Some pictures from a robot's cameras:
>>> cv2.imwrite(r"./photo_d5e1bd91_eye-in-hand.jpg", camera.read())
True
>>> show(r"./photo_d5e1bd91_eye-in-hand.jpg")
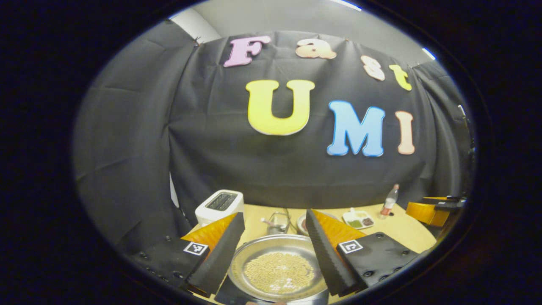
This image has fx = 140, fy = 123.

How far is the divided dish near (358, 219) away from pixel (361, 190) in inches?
8.2 inches
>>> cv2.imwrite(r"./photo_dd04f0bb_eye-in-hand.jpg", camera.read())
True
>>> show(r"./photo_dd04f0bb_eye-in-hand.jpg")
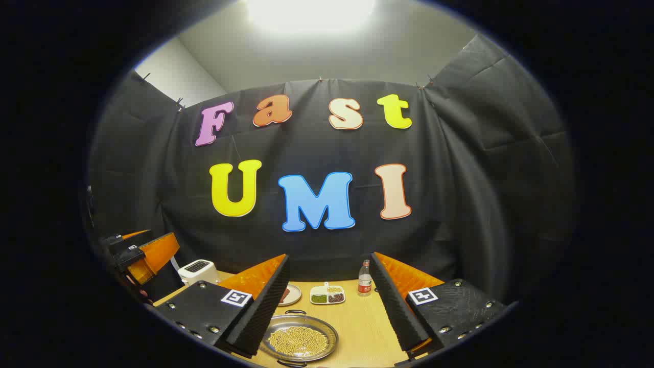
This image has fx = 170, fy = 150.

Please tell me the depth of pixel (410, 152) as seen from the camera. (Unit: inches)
32.2 inches
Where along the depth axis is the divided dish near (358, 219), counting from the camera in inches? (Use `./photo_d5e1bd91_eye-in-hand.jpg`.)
21.5 inches
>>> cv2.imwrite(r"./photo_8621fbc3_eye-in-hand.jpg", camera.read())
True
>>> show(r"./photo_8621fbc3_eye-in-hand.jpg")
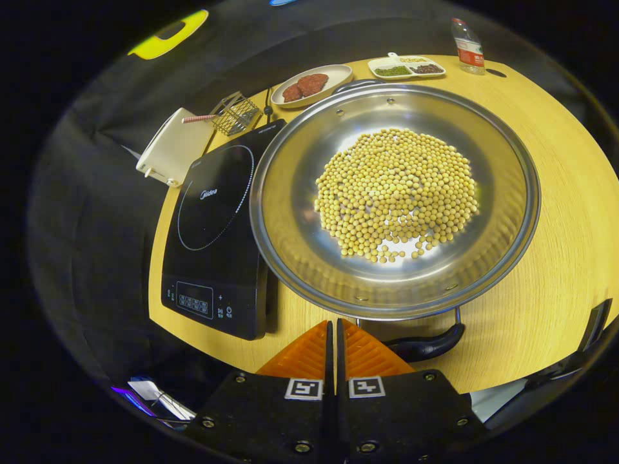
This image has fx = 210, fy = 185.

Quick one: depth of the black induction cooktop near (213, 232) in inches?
10.9 inches
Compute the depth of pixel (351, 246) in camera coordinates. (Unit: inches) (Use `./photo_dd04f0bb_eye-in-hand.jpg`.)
30.4 inches
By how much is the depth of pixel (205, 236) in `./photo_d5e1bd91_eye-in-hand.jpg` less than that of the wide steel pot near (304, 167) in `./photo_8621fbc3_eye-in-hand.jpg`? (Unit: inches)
6.1 inches
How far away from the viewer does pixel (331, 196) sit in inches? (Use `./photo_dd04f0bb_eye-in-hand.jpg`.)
30.6 inches
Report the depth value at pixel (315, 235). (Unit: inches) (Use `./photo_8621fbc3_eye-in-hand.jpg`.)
8.5 inches
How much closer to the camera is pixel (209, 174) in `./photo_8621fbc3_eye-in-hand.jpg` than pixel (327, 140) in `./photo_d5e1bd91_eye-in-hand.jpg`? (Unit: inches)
12.6 inches
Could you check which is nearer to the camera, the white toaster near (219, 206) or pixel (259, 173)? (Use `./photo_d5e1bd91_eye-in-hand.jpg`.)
the white toaster near (219, 206)
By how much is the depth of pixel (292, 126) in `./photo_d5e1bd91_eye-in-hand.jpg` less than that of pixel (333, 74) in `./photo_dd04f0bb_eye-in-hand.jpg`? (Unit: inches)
43.1 inches
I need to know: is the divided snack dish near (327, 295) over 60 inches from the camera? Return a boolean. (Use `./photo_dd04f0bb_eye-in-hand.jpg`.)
false
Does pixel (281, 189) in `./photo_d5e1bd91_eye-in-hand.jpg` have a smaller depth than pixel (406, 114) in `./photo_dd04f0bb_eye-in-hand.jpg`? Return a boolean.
true
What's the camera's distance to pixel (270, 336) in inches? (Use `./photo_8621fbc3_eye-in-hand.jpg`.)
9.4 inches
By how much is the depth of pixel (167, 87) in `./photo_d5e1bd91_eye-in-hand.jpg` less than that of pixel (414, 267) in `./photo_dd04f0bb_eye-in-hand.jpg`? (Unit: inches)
6.9 inches
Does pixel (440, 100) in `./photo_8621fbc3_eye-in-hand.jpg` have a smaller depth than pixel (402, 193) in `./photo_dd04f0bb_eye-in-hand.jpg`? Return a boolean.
true
